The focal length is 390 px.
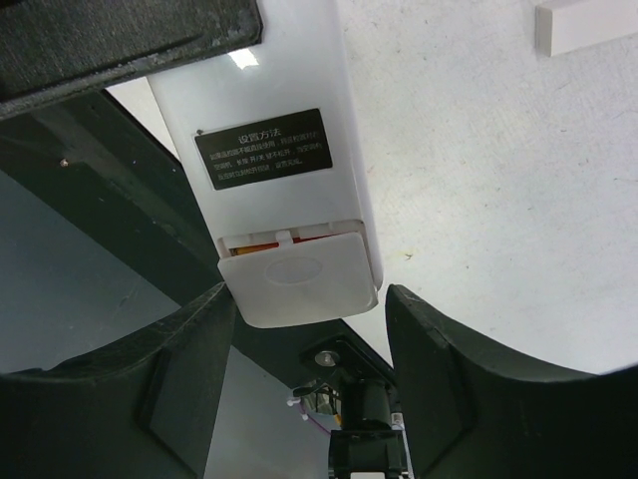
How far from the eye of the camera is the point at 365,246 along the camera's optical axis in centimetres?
12.4

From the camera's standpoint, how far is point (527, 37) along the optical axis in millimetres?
267

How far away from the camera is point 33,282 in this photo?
44.2cm

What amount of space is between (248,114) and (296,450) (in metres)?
0.67

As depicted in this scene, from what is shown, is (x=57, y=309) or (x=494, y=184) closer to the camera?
(x=494, y=184)

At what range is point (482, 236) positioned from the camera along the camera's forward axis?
14.56 inches

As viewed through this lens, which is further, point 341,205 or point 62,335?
point 62,335

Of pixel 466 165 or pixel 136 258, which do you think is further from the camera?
pixel 136 258

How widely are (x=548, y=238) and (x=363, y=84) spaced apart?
0.23 m

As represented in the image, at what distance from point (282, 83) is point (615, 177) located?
345mm

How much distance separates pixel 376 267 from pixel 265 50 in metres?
0.07

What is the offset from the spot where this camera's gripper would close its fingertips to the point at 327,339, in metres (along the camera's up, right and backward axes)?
(-0.103, 0.015, -0.321)

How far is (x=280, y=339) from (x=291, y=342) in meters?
0.01

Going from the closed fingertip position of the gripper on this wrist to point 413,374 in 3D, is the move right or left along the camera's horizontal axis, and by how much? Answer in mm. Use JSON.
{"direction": "right", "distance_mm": 28}

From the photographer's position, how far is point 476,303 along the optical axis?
42.3cm

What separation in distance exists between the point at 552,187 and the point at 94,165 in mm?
400

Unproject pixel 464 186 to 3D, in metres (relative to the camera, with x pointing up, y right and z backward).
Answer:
(0.045, 0.127, -0.339)

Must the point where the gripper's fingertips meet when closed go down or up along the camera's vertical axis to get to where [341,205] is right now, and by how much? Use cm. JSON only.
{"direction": "up", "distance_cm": 2.9}

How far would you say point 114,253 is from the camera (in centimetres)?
40.6

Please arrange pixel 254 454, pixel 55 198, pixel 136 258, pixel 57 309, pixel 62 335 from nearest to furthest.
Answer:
pixel 55 198 → pixel 136 258 → pixel 57 309 → pixel 62 335 → pixel 254 454

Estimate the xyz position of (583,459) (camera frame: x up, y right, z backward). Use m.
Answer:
(-0.024, 0.030, -0.043)

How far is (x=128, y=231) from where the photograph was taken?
38.6 centimetres

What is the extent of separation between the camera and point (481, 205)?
34.9 centimetres

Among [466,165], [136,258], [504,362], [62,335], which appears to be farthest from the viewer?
[62,335]

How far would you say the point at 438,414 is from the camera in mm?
81

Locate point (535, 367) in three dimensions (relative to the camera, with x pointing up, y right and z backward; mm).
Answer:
(-22, 37, -66)

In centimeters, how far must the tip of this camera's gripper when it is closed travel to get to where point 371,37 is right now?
20.5
